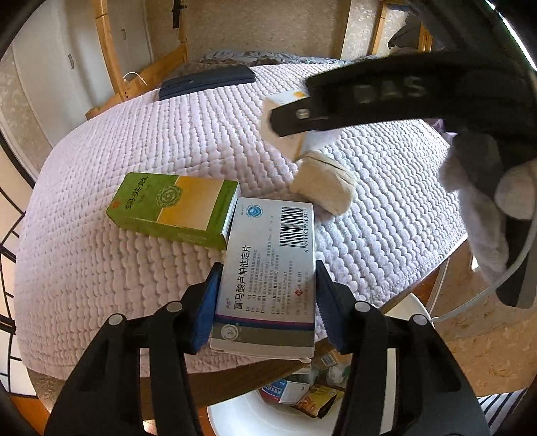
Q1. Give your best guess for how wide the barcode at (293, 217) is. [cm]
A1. 1.6

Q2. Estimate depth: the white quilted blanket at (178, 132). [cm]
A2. 22.2

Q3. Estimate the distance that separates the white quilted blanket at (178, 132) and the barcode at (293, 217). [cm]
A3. 18.2

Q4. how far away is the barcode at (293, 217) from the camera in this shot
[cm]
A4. 13.8

